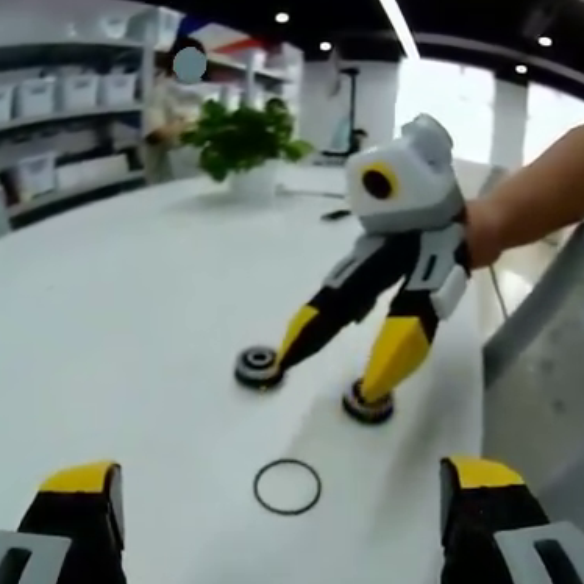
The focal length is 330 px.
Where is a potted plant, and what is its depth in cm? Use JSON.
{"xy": [244, 142], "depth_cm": 79.6}
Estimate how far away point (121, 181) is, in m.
2.425
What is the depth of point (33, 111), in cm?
135.5
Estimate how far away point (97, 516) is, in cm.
6.8
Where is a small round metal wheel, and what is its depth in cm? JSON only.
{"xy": [258, 372], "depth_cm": 26.8}
